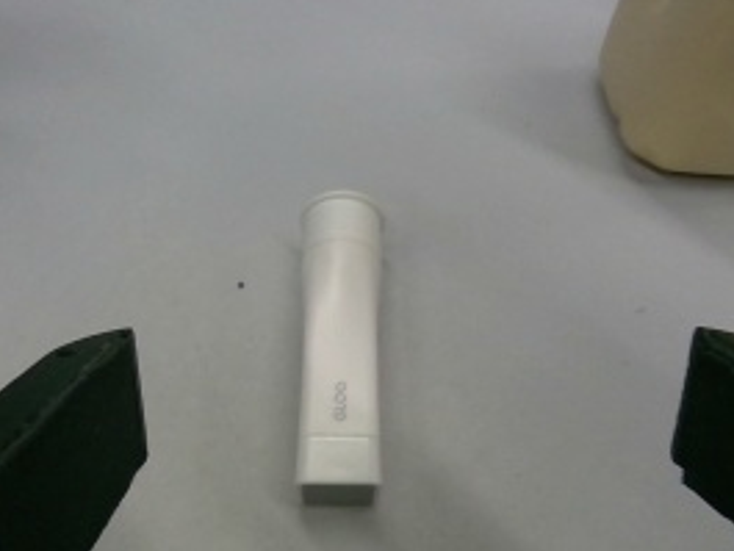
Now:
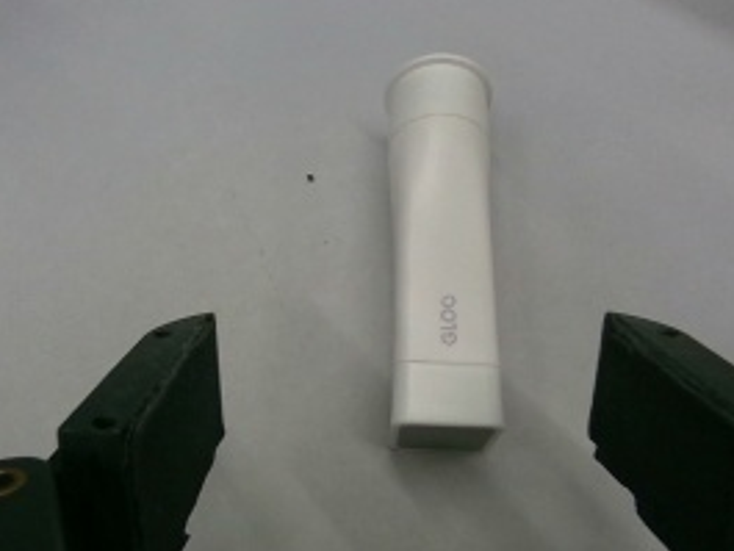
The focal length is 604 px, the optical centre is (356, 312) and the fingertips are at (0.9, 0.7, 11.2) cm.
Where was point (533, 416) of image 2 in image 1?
[415, 476]
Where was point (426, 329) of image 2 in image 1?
[323, 408]
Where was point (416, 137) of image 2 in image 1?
[320, 256]
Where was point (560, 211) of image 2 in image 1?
[442, 311]
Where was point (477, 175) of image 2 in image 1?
[367, 287]
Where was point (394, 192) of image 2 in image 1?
[303, 299]
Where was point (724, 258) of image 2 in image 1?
[568, 346]
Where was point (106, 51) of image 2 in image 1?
[70, 176]
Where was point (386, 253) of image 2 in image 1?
[301, 346]
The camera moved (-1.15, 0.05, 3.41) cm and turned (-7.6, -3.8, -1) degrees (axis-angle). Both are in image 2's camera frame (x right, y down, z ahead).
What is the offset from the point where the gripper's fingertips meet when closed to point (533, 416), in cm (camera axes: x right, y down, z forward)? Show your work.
Same point in image 1: (415, 476)
Lens distortion: small
With the camera's turn undone = (415, 476) rotated by (7.6, 3.8, 1) degrees = (452, 395)
Parallax in x = 452 - 533 = -81 px
Pixels from centre = 452 - 356 = 96 px
Depth = (focal length · move right - pixels from centre · move ahead) / parallax = (604 · (-1.15) - 96 · 3.41) / (-81) = (-694.6 - 327.36) / (-81) = -1021.96 / (-81) = 12.6 cm
Right of the camera = (x - centre x) · depth / focal length = (533 - 356) · 12.6 / 604 = 3.7 cm
Down from the camera = (y - centre y) · depth / focal length = (416 - 312) · 12.6 / 604 = 2.2 cm
Offset = (right, down, depth) - fingertips = (3.7, 2.2, 12.6) - (0.9, 0.7, 11.2) = (2.8, 1.5, 1.4) cm
Between the fingers? no
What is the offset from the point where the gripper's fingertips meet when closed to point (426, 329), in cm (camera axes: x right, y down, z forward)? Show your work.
Same point in image 1: (323, 408)
Lens distortion: small
With the camera's turn undone = (323, 408) rotated by (7.6, 3.8, 1) degrees = (362, 327)
Parallax in x = 362 - 426 = -64 px
Pixels from centre = 362 - 356 = 6 px
Depth = (focal length · move right - pixels from centre · move ahead) / parallax = (604 · (-1.15) - 6 · 3.41) / (-64) = (-694.6 - 20.46) / (-64) = -715.06 / (-64) = 11.2 cm
Right of the camera = (x - centre x) · depth / focal length = (426 - 356) · 11.2 / 604 = 1.3 cm
Down from the camera = (y - centre y) · depth / focal length = (329 - 312) · 11.2 / 604 = 0.3 cm
Offset = (right, down, depth) - fingertips = (1.3, 0.3, 11.2) - (0.9, 0.7, 11.2) = (0.4, -0.4, 0.0) cm
Between the fingers? yes
